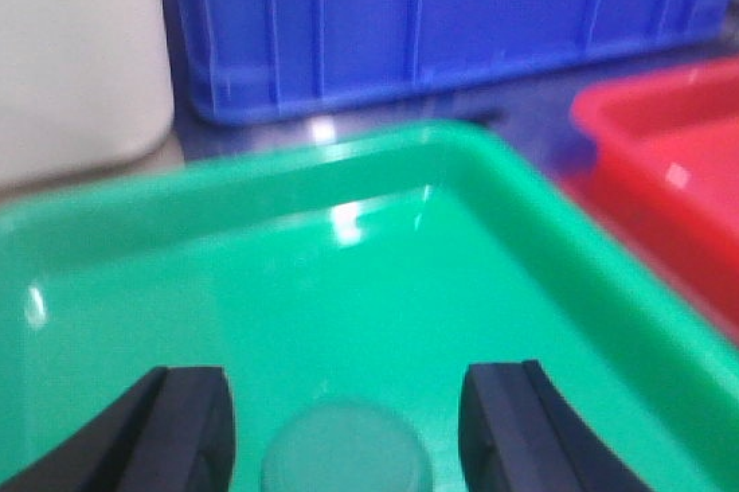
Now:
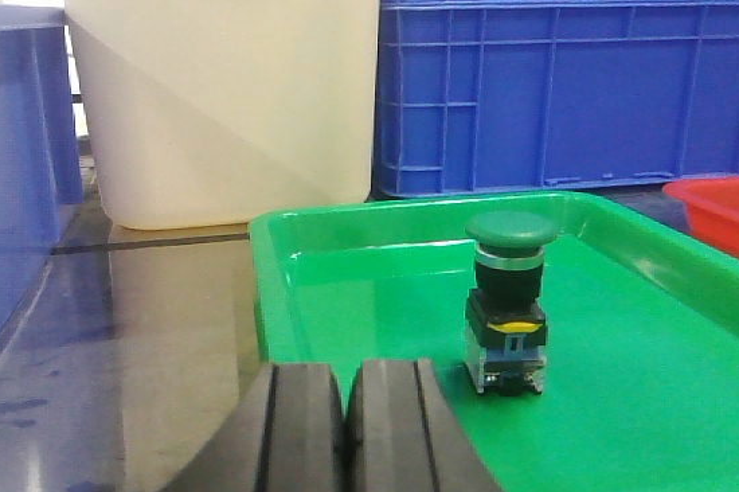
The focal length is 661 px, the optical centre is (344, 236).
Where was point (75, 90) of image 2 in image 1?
out of view
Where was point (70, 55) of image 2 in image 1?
out of view
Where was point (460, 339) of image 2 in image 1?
hidden
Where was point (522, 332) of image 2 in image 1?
out of view
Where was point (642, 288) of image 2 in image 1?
[550, 310]
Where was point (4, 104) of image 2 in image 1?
out of view
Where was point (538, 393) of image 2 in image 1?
out of view
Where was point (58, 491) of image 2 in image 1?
out of view
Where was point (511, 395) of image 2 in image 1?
out of view
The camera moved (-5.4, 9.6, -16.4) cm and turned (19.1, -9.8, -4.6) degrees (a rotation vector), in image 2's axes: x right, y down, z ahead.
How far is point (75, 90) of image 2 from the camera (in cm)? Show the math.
In image 1: out of view, so can't triangulate
Depth by eye ≈ 54.9 cm
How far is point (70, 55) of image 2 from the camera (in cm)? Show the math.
In image 1: out of view, so can't triangulate
Depth by eye ≈ 53.2 cm
